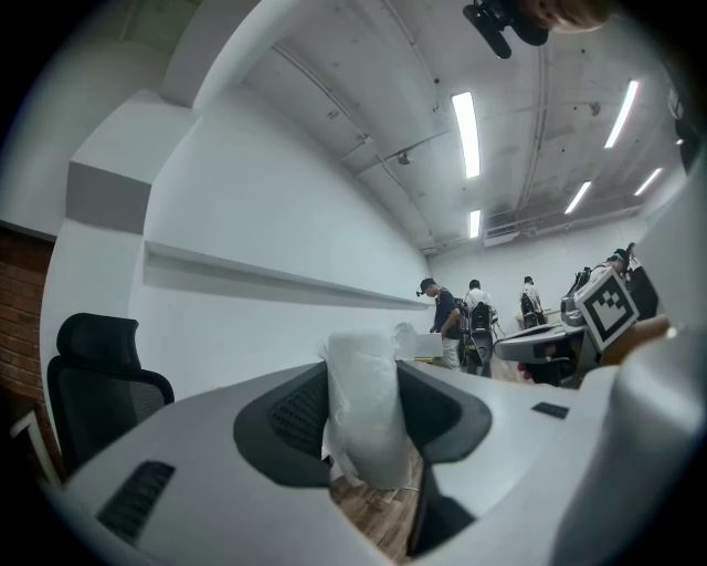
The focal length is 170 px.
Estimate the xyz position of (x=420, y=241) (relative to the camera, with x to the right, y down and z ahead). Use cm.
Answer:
(166.4, -104.3, 402.4)

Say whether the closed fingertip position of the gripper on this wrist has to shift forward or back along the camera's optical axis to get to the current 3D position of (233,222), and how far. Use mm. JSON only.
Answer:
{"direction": "forward", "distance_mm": 595}

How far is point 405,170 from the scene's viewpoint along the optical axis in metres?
2.063

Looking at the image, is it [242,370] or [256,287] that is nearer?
[242,370]

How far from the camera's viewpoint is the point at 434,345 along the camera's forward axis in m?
1.508

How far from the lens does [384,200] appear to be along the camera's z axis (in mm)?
2589

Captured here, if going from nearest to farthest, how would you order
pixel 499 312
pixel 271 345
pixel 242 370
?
pixel 242 370, pixel 271 345, pixel 499 312

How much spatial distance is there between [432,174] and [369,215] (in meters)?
1.223

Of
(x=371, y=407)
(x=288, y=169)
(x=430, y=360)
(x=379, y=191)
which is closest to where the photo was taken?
(x=371, y=407)

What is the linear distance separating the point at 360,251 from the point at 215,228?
50.60 inches

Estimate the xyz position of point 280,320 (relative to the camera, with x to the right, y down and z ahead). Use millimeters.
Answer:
(-478, 240, 996)

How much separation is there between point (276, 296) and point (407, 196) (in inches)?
98.82

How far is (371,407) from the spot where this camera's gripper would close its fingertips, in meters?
0.036

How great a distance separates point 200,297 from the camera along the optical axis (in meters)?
0.647

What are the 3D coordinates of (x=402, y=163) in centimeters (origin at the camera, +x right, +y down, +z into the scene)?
(53.5, -134.4, 160.4)

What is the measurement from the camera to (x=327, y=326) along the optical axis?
1.318m

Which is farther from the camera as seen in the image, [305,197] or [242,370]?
[305,197]

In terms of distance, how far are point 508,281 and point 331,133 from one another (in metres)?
4.967

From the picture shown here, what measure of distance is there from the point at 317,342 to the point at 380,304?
1.136 meters

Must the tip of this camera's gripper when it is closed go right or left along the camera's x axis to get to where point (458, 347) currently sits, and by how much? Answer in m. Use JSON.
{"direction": "right", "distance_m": 1.158}

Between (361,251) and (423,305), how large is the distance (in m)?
2.706

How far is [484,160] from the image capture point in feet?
5.766

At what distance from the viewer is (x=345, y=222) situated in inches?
61.86

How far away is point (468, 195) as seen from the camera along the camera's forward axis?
2.511m

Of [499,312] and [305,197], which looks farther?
[499,312]

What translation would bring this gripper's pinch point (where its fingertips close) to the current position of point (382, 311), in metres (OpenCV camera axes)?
(0.355, 0.325, 2.034)

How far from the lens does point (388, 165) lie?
1836 mm
